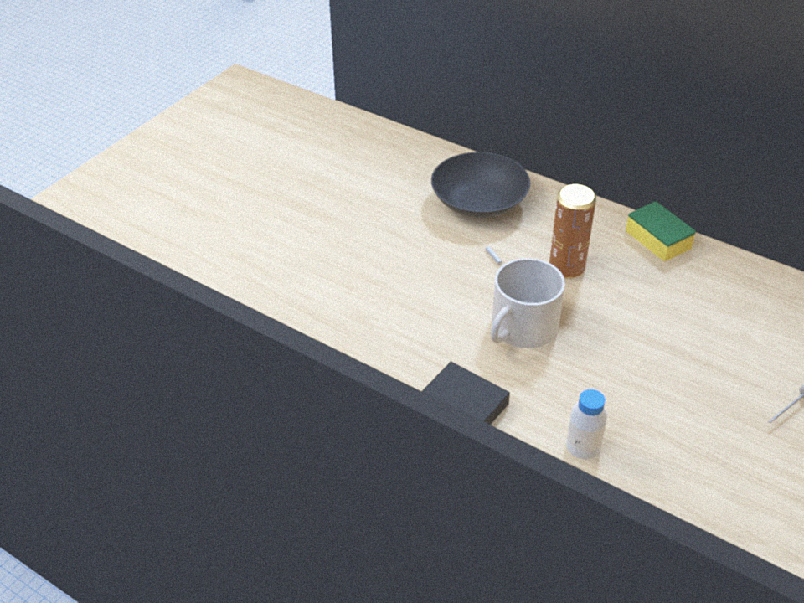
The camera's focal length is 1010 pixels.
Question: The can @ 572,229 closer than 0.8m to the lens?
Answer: No.

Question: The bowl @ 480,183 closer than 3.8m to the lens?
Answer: Yes.

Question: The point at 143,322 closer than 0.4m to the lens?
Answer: No.

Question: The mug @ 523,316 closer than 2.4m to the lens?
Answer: Yes.

